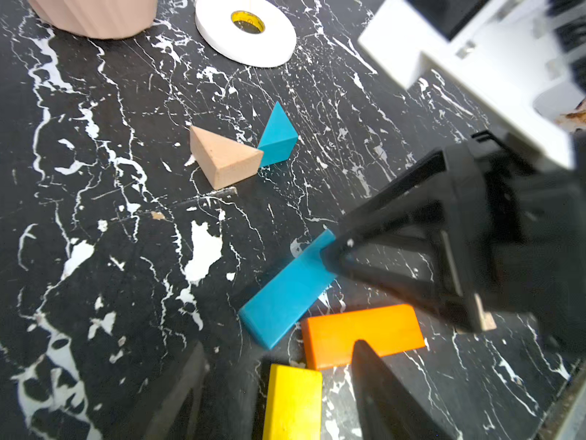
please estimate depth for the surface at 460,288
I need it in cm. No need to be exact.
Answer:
10cm, roughly.
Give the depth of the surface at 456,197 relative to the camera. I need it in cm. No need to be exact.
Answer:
The depth is 9cm.
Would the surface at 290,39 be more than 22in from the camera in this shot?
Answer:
No.
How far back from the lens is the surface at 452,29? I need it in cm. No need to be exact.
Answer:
About 8cm from the camera.
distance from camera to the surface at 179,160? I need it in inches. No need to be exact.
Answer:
Looks like 8in.
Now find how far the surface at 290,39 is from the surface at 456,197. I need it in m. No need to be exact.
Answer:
They're about 0.29m apart.
